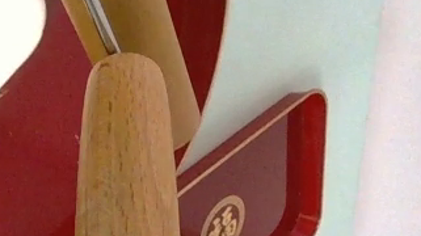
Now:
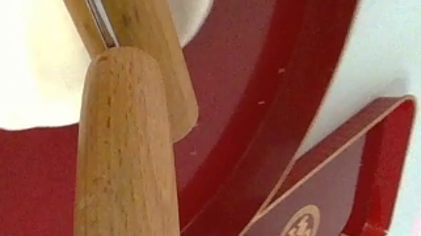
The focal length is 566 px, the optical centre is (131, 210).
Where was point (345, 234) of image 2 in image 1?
[282, 224]
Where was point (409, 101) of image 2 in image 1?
[318, 95]
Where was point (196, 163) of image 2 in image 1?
hidden
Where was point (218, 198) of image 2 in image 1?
hidden
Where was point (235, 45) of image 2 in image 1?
hidden
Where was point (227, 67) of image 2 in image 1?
hidden
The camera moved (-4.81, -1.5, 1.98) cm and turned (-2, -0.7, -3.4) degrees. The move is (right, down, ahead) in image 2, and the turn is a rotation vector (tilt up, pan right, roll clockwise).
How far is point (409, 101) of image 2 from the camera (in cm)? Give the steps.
Match in image 1: (318, 95)
Lens distortion: small
Corrected for the turn = (318, 95) rotated by (2, 0.7, 3.4) degrees = (334, 85)
Disparity in x = 334 − 409 = -75 px
Pixels from centre = 334 − 131 = 203 px
Depth = (focal length × move right − pixels from centre × move ahead) ÷ disparity = (566 × (-4.81) − 203 × 1.98) ÷ (-75) = (-2722.46 − 401.94) ÷ (-75) = -3124.4 ÷ (-75) = 41.7 cm
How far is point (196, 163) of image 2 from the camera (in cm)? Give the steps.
Match in image 1: hidden, so can't triangulate
Depth by eye ≈ 29.9 cm
